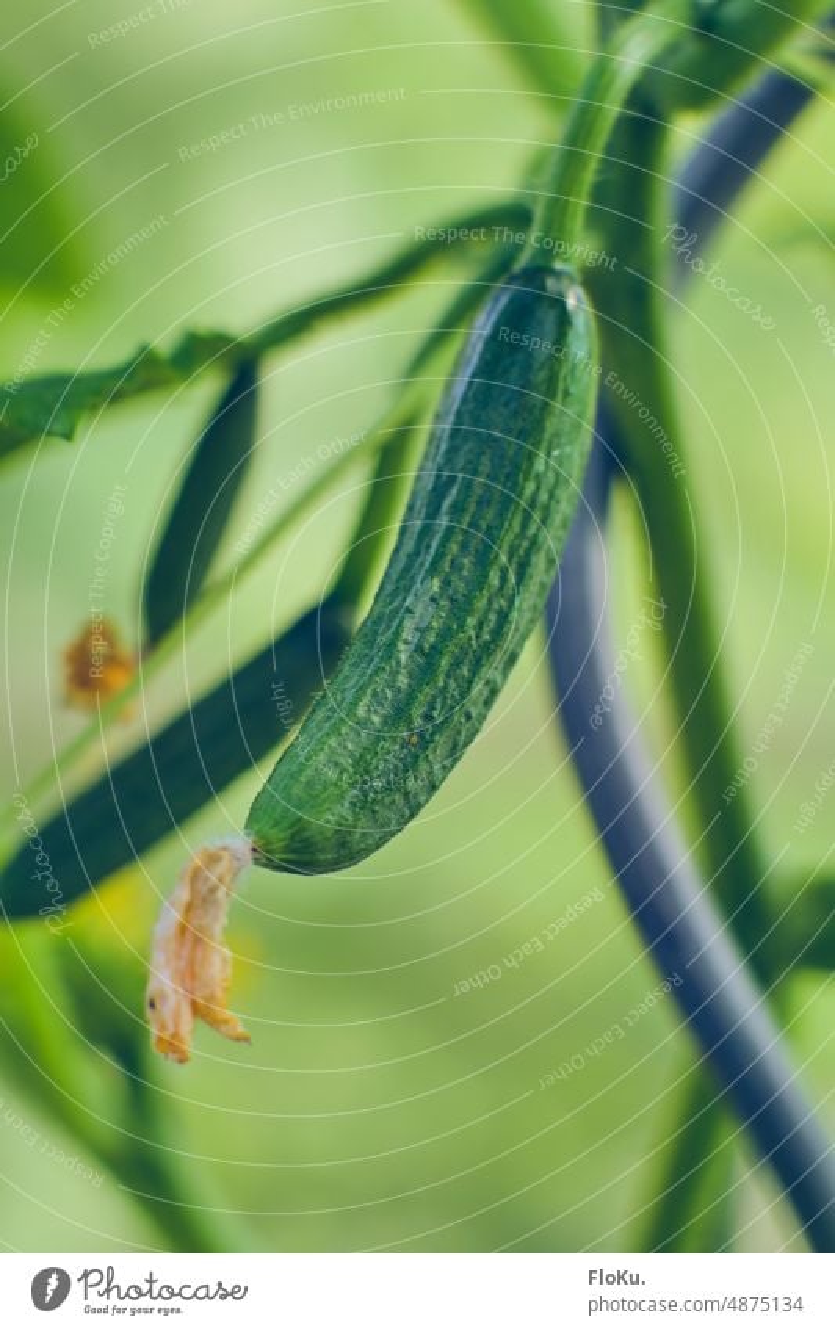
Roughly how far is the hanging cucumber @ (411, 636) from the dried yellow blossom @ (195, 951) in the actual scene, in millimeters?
58 mm
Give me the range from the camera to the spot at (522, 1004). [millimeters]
328 mm
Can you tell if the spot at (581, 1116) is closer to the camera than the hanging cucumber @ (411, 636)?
No
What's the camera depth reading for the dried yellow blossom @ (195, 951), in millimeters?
282 mm
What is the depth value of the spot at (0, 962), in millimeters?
301 mm
